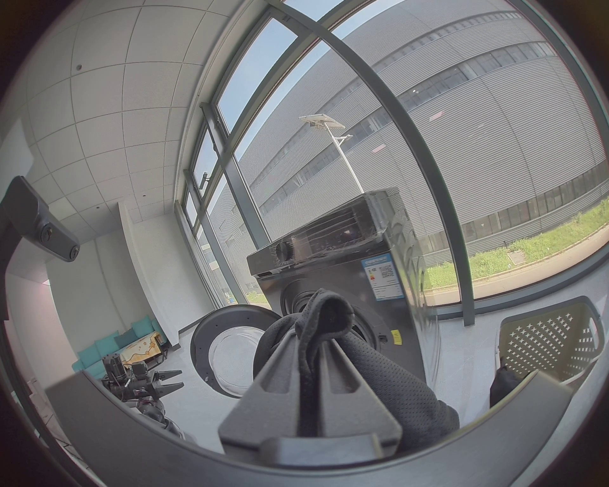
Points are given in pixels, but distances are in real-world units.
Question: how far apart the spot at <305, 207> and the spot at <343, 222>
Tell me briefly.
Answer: The distance is about 91.9 cm.

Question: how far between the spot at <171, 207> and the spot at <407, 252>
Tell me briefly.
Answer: About 478.7 cm.

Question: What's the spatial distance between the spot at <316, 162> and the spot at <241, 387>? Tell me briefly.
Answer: They're about 129.7 cm apart.

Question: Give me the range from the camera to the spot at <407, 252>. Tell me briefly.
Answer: Estimated at 38.6 cm.

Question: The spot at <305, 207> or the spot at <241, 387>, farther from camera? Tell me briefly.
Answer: The spot at <305, 207>.

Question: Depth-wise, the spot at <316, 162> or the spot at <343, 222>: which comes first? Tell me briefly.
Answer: The spot at <343, 222> is nearer the lens.

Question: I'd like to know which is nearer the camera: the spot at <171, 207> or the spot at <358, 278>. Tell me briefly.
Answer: The spot at <358, 278> is the nearer one.

